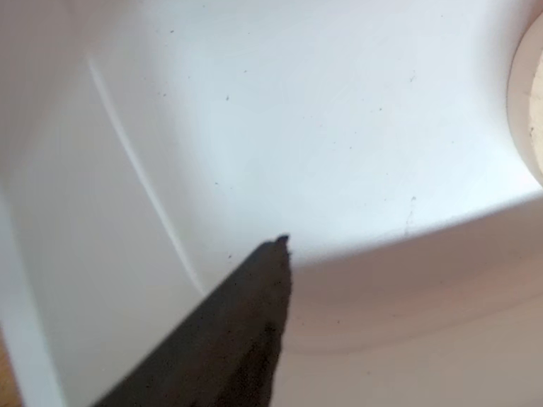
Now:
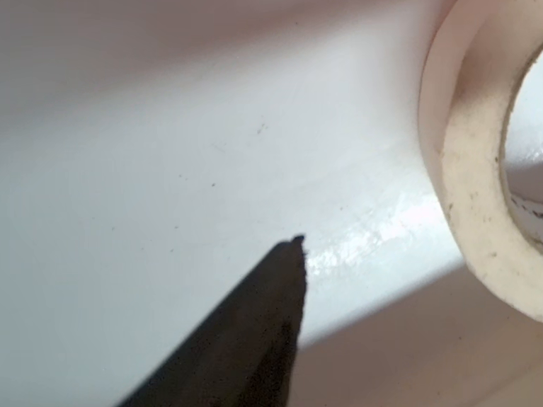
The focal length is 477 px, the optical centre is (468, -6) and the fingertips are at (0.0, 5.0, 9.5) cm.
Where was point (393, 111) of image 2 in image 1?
[493, 81]
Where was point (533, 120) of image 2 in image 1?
out of view
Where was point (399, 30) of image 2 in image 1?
[501, 30]
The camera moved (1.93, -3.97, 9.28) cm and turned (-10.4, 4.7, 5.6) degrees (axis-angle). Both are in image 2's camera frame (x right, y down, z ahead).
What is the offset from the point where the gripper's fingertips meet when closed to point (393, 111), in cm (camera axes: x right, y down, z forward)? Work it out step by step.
In image 1: (493, 81)
Lens distortion: small
Without the rotation = (493, 81) rotated by (10.4, -4.7, -5.6) degrees = (458, -7)
Disparity in y = -7 − 111 = -118 px
Pixels from centre = -7 − (-6) = -1 px
Depth = (focal length × move down − pixels from centre × move ahead) ÷ disparity = (477 × (-3.97) − (-1) × 9.28) ÷ (-118) = (-1893.69 − (-9.28)) ÷ (-118) = -1884.41 ÷ (-118) = 16.0 cm
Right of the camera ≈ -2.5 cm
Down from the camera ≈ 3.6 cm
Offset = (right, down, depth) − fingertips = (-2.5, 3.6, 16.0) − (0.0, 5.0, 9.5) = (-2.5, -1.4, 6.5) cm
Is that point where the fingertips would close? no
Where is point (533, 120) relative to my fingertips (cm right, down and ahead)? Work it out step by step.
In image 1: out of view, so can't triangulate
Depth by eye ≈ 17.4 cm
Right of the camera ≈ 2.4 cm
Down from the camera ≈ 4.3 cm
Offset = (right, down, depth) − fingertips = (2.4, 4.3, 17.4) − (0.0, 5.0, 9.5) = (2.4, -0.7, 7.9) cm
Is that point where the fingertips would close? no
